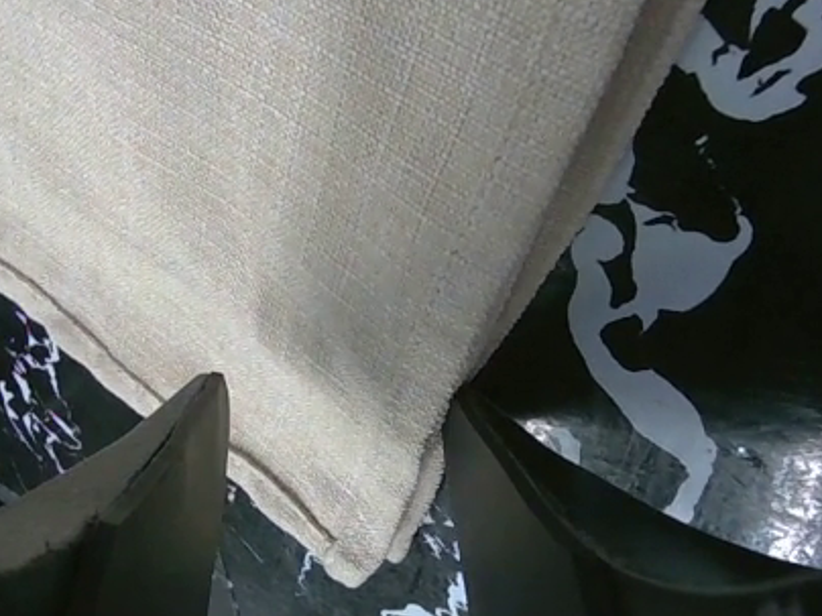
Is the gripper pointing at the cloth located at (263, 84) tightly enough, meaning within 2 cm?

no

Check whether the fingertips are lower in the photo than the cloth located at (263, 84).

yes

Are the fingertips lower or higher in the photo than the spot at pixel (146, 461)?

higher

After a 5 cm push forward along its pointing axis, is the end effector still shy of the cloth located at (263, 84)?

no

